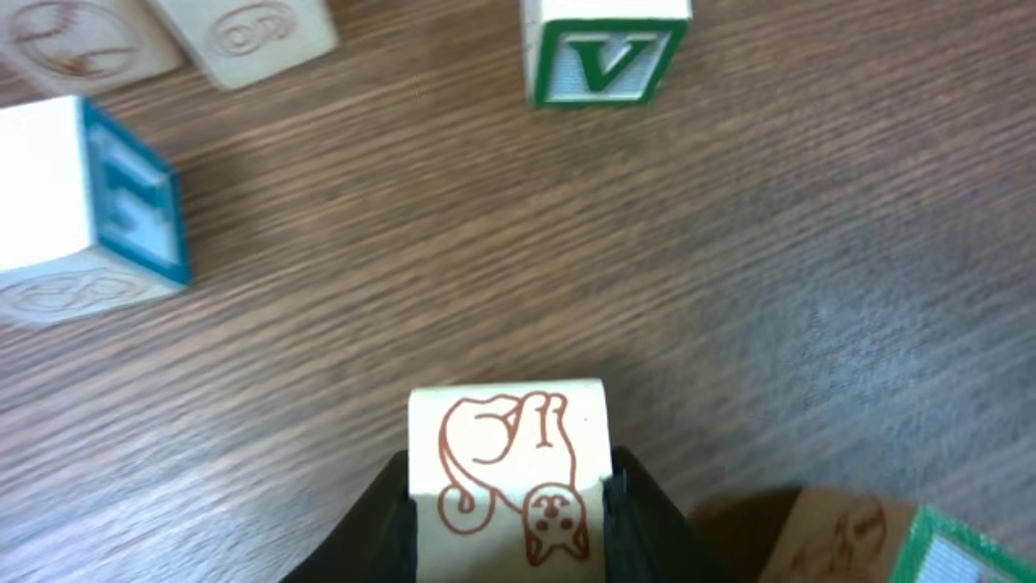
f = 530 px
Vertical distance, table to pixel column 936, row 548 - 3.1 centimeters
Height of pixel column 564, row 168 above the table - 0.0 centimeters
